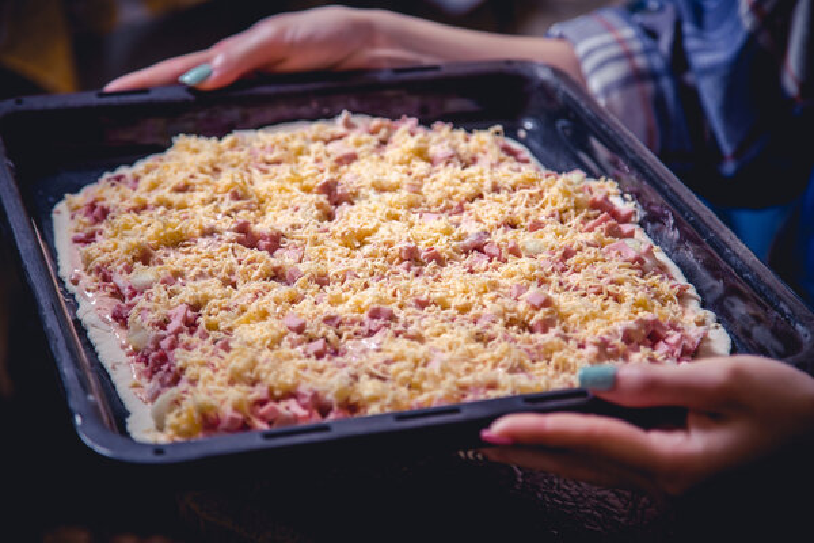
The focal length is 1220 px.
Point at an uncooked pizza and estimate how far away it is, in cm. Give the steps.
Position in the image: (362, 276)
Opposite edges: (64, 276), (683, 276)
Span in the image = 683 - 64 = 619 px
True span ~ 32.0 cm
Depth = focal length * true span / span in the image = 1220 * 32.0 / 619 = 63.1 cm
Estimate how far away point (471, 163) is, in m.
0.73
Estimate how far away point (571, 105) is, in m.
0.75
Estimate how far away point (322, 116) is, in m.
0.78
